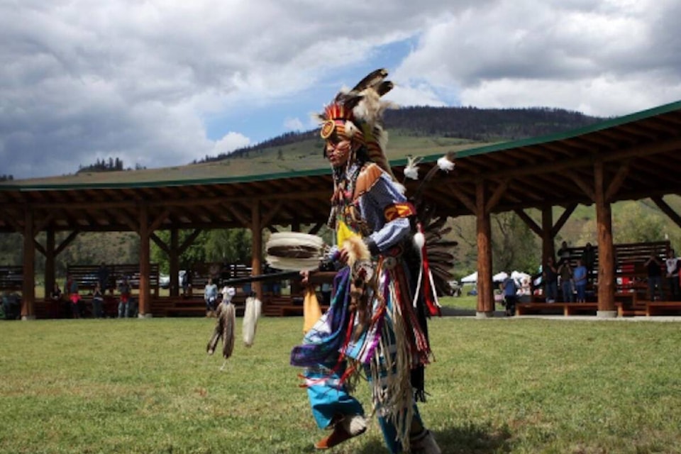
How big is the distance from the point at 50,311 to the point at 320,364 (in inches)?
853

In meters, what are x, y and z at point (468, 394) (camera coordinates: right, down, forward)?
(0.99, 1.30, 6.37)

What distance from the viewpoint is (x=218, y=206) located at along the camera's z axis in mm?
23125

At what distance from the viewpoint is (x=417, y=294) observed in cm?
438

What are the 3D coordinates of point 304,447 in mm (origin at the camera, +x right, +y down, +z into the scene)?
(-206, 1264, 4727)

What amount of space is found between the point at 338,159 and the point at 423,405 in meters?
2.33

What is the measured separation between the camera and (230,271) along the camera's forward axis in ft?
81.7

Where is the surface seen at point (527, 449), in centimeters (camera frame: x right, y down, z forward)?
(101, 120, 443)

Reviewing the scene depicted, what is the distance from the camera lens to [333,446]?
4496 millimetres

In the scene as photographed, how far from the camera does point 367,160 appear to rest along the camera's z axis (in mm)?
4605

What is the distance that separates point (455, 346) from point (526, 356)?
1626 millimetres

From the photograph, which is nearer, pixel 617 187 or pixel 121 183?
pixel 617 187

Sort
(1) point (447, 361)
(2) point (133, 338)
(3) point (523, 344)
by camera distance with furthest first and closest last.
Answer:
(2) point (133, 338)
(3) point (523, 344)
(1) point (447, 361)

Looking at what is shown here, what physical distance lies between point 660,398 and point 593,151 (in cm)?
1040

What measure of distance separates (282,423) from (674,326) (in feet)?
28.3

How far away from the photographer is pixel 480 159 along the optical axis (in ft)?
55.2

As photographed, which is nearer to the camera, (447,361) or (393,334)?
(393,334)

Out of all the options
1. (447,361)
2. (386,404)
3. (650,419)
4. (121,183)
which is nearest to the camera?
(386,404)

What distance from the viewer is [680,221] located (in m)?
18.1

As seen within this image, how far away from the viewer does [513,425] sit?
201 inches

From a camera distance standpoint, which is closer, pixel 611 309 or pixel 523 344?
pixel 523 344

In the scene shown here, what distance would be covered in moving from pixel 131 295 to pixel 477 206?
11.0 meters

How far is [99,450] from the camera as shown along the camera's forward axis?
480cm
